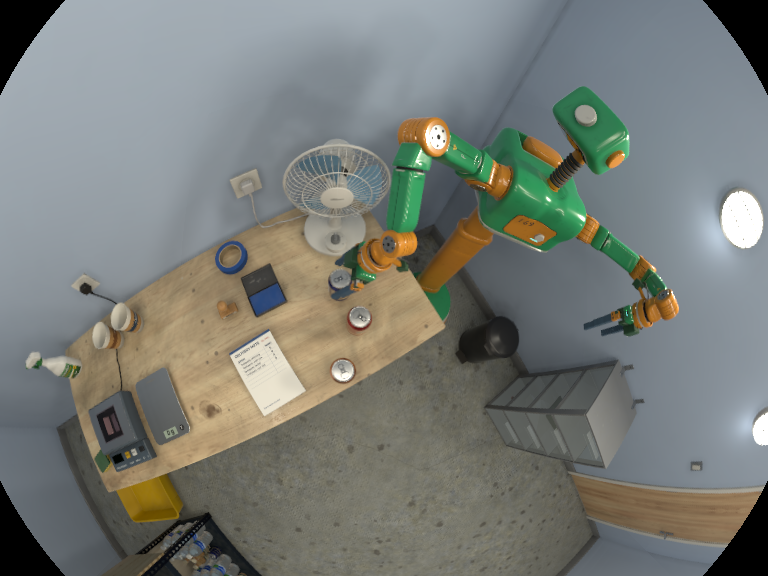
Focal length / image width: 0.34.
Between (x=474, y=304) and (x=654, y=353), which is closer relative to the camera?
(x=654, y=353)

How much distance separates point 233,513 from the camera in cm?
101.7

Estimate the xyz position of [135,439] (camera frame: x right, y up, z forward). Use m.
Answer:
(-0.762, -0.464, 0.428)

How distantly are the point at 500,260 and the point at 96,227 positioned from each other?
181.2 centimetres

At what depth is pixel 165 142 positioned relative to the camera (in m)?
0.362

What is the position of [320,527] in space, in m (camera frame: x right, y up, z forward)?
(-0.402, -1.516, 1.106)

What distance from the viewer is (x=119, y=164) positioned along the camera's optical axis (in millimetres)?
307

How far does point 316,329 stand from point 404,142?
554 millimetres

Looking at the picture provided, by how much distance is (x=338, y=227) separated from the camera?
0.814 m

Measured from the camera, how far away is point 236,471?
114.4 centimetres

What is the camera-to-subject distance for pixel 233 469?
1144mm

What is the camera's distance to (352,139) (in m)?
0.723

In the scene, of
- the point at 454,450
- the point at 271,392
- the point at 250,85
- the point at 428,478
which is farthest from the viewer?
the point at 454,450

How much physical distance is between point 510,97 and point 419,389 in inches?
66.40

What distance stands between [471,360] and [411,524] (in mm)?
1223

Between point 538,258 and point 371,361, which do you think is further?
point 538,258

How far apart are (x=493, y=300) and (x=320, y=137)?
1.473 meters

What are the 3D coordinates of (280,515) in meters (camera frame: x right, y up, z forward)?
(-0.651, -1.432, 1.090)

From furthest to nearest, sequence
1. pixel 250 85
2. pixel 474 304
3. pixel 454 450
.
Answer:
pixel 474 304
pixel 454 450
pixel 250 85

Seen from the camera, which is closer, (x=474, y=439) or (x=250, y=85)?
(x=250, y=85)

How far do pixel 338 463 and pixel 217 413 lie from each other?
1.012 metres

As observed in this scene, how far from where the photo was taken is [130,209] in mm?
416

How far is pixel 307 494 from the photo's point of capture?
1185mm
